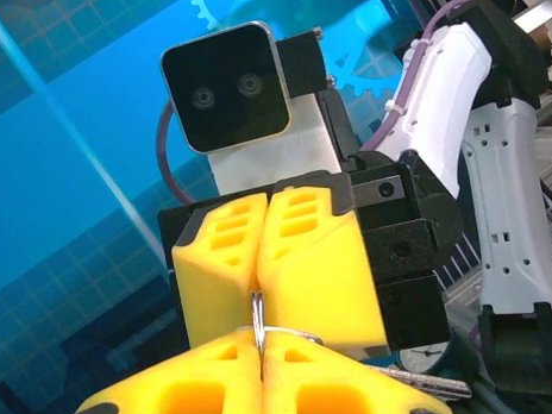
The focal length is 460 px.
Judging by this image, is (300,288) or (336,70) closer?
(300,288)

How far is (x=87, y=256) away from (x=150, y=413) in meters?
0.624

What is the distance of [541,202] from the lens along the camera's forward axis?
0.432 m

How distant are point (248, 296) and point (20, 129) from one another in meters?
0.605

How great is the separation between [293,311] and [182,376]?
3.2 centimetres

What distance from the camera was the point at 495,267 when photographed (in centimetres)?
42.8

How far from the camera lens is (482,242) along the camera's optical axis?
1.449ft

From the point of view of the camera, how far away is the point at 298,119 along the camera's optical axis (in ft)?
0.636

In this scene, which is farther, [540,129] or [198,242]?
[540,129]

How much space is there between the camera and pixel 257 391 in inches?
2.69

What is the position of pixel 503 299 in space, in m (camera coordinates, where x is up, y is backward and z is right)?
(-0.081, -0.420, 0.201)

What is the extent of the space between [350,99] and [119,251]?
1.313ft

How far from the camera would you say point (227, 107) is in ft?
0.580

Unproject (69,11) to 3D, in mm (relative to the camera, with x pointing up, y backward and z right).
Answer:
(256, -582, -271)

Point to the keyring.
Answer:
[258, 320]

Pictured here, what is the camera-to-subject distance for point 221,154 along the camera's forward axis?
195 mm

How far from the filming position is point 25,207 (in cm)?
60.7

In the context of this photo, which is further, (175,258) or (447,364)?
(447,364)

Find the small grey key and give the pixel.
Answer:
(425,382)
